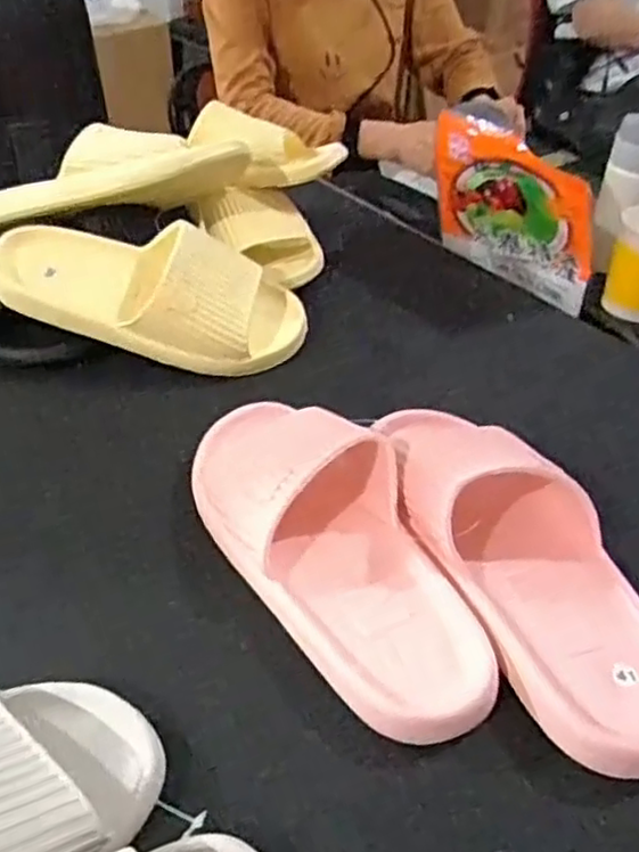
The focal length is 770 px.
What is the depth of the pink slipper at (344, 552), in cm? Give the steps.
Edges: (256, 402), (427, 744)
Real size across the view: about 21.7 cm
Size in pixels = sqrt((427 - 256)^2 + (744 - 402)^2) = 382 px
Depth = focal length * real size / size in pixels = 770 * 21.7 / 382 = 43.7 cm
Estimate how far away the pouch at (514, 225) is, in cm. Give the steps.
Edges: (443, 111), (577, 316)
Real size across the view: about 22.5 cm
Size in pixels = sqrt((577 - 443)^2 + (316 - 111)^2) = 245 px
Depth = focal length * real size / size in pixels = 770 * 22.5 / 245 = 70.7 cm
